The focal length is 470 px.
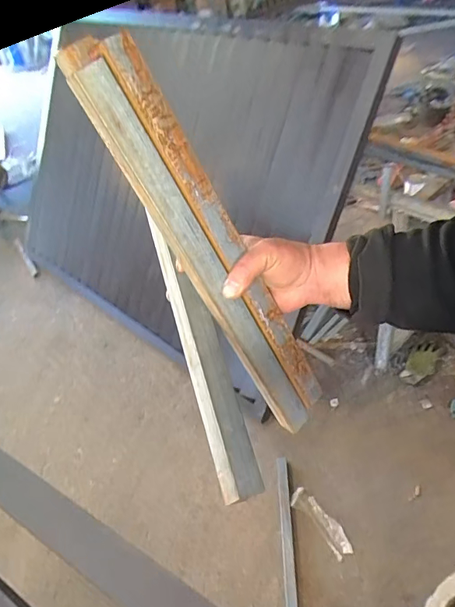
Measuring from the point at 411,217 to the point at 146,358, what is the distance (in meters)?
1.064

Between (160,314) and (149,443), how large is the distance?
442mm

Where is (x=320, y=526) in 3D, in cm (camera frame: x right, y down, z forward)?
(26.8, 64.0, 135.6)

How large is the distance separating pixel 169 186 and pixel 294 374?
261mm

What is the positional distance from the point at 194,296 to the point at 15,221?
2386 millimetres

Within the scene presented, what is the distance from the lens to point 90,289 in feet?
6.931

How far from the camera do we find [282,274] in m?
0.490

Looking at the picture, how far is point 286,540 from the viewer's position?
132.9 cm

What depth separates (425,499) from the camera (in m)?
1.387

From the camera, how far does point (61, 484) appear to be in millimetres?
1525

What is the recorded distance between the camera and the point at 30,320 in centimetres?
197.5

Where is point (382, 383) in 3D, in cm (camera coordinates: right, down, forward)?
(56.6, 29.1, 171.6)

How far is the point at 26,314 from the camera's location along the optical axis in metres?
1.961

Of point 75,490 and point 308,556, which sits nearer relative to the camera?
point 308,556

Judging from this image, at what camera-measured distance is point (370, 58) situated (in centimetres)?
143.2

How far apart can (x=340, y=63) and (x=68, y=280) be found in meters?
1.456

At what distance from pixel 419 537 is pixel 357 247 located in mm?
1143

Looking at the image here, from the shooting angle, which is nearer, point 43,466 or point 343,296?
point 343,296

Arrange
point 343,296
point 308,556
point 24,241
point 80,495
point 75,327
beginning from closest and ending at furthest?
point 343,296 < point 308,556 < point 80,495 < point 75,327 < point 24,241

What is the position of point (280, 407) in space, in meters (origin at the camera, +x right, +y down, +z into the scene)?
(0.063, 0.123, 0.556)

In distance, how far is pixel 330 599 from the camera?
1213 mm

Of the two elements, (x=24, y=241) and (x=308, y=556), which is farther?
(x=24, y=241)

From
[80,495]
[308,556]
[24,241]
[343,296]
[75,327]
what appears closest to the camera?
[343,296]
